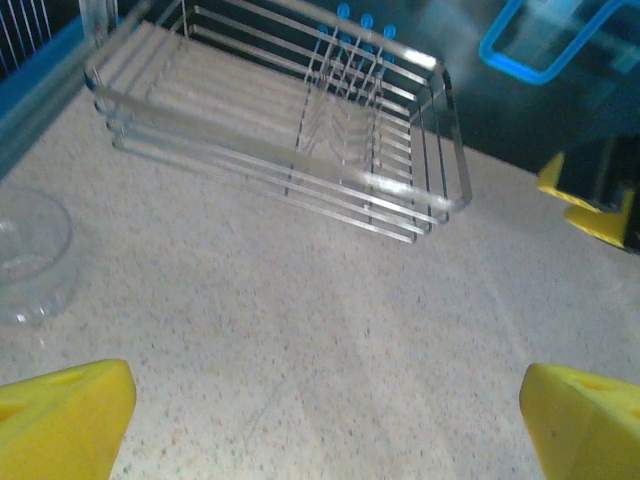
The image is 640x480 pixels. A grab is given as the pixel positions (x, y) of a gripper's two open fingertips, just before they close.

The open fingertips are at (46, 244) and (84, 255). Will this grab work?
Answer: Yes

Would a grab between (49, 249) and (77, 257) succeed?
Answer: Yes

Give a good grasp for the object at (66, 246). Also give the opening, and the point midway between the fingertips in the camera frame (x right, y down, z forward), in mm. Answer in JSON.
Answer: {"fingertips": [[42, 248], [85, 257]], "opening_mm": 36, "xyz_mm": [-234, 13, 353]}

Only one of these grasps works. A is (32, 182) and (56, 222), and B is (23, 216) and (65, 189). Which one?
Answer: B

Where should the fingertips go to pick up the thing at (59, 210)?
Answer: [[34, 213], [60, 196]]

